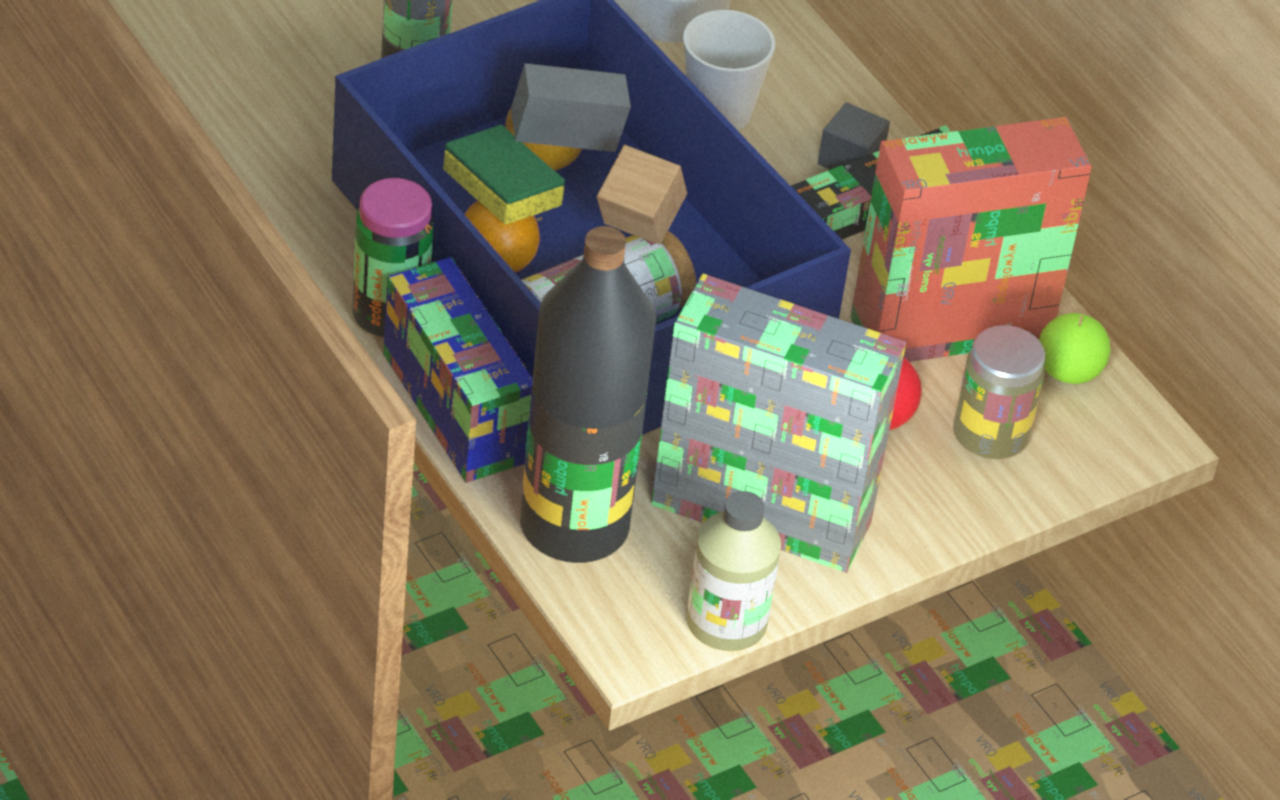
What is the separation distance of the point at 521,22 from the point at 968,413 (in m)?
0.530

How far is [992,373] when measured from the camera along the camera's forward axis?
3.106 meters

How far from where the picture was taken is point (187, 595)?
3075 mm

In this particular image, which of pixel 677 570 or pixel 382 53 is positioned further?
pixel 382 53

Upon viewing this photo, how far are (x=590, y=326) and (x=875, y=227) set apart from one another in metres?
0.379

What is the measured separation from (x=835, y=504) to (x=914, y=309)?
0.241m

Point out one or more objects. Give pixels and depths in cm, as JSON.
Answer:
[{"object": "jar", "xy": [999, 392], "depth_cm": 311.5}, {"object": "cube", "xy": [851, 136], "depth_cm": 336.6}]

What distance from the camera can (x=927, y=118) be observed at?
3.924 metres

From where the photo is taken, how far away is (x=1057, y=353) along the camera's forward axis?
321.0 cm

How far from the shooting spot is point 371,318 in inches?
125.75

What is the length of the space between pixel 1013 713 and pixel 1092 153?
598 millimetres

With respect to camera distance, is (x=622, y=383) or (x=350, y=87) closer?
(x=622, y=383)

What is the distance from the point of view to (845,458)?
2.989 m

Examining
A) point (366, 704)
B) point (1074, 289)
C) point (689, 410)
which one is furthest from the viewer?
point (1074, 289)

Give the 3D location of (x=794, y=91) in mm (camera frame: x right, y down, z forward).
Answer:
(138, -275, 3467)

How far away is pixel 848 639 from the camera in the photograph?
3.958 m

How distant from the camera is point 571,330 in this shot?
2891 millimetres

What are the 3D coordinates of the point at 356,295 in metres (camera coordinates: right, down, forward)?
(-0.233, -0.086, 3.194)
